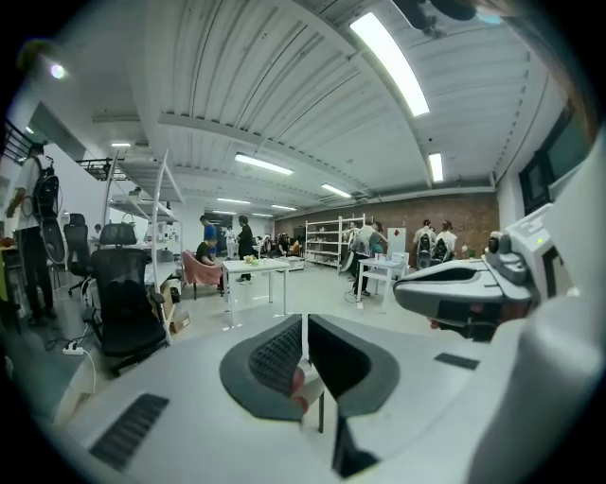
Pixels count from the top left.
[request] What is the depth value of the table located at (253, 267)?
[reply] ~168.2 centimetres.
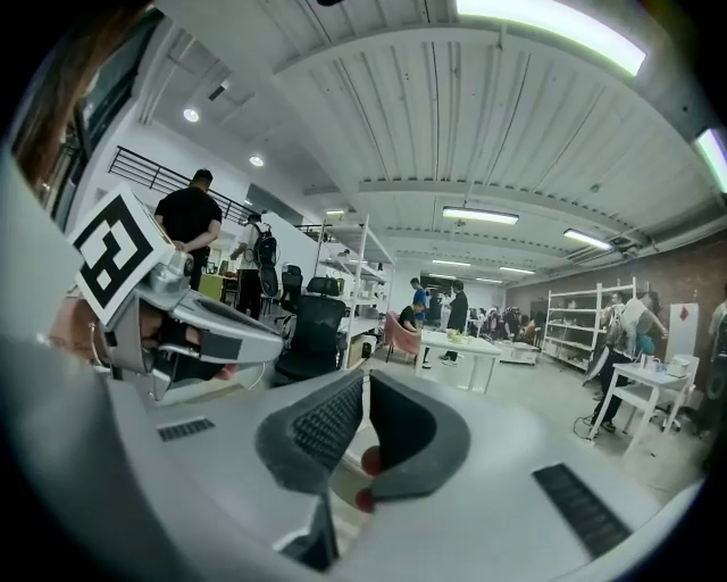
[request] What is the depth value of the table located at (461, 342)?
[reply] ~154.1 centimetres.
